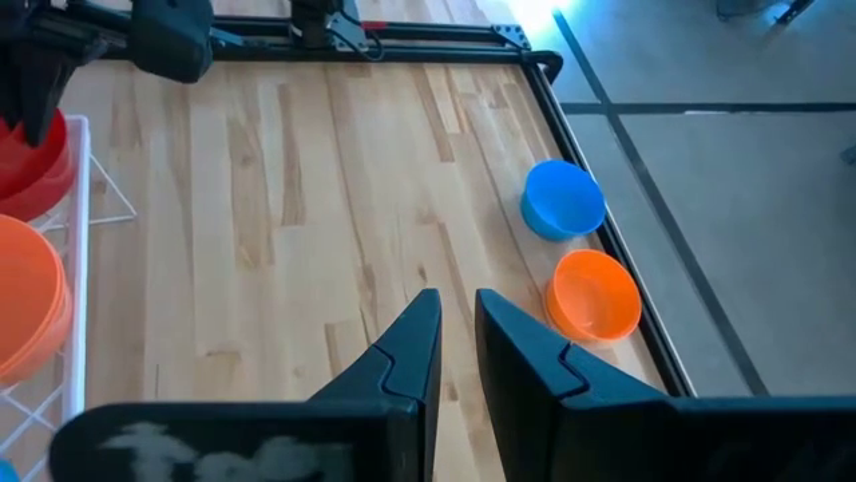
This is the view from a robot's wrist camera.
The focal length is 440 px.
Question: In the displayed image, does the red bowl at x=36, y=189 lie down or up relative to the orange bowl at x=593, y=292? Answer in JSON.
Answer: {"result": "up"}

Question: Taking the red bowl at x=36, y=189 as the reference point, is the blue bowl at x=563, y=205 to the right or to the left in the picture? Answer in JSON.
Answer: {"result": "right"}

Question: With fingers that open to 3 inches, is the blue bowl at x=563, y=205 too wide for the gripper to close around it? Answer in JSON.
Answer: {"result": true}

Question: If the orange bowl at x=593, y=292 stays put, which way does the red bowl at x=36, y=189 go to reach it, right or left? Answer in JSON.
Answer: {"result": "right"}

Question: For the blue bowl at x=563, y=205 to reach the orange bowl at x=593, y=292, which vertical direction in the image does it need to move? Answer in JSON.
Answer: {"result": "down"}

Question: Is the orange bowl at x=593, y=292 supposed to come closer to the camera or go farther from the camera to get to the red bowl at x=36, y=189? Answer in JSON.
Answer: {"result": "closer"}

Question: camera-relative depth of the blue bowl at x=563, y=205 versus the red bowl at x=36, y=189: farther or closer? Answer in JSON.
Answer: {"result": "farther"}

